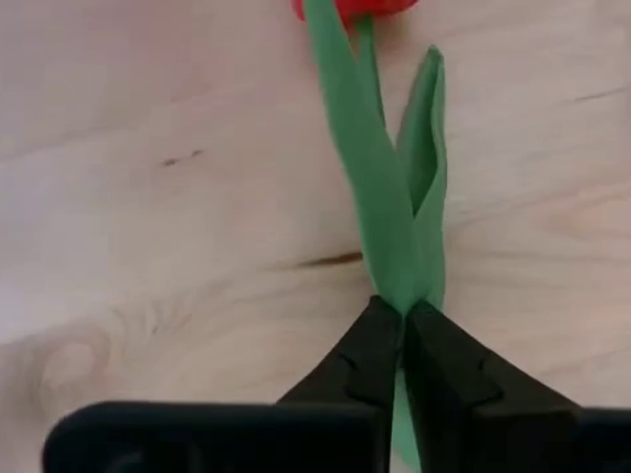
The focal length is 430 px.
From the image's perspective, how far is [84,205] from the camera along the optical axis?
0.116 meters

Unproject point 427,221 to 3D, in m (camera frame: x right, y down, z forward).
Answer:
(0.029, -0.004, 0.108)

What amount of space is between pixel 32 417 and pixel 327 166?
0.101 meters

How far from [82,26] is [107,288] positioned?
0.072 meters

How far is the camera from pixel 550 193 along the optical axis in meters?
0.108

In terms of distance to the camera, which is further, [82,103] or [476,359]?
[82,103]

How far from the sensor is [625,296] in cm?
10.4

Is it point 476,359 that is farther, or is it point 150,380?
point 150,380

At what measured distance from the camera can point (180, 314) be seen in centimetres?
11.2

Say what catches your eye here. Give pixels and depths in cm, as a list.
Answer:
- stem [368,59]: 11.2 cm

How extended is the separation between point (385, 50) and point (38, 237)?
0.105 m

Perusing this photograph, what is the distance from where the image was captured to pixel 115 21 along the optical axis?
12.0 centimetres

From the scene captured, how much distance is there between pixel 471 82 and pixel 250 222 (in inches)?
2.75

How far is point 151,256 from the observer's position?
114 millimetres

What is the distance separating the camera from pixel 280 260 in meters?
0.112

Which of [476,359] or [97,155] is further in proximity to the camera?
[97,155]

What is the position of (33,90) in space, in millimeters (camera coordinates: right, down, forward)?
(-76, -40, 120)

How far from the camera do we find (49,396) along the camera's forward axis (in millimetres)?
113
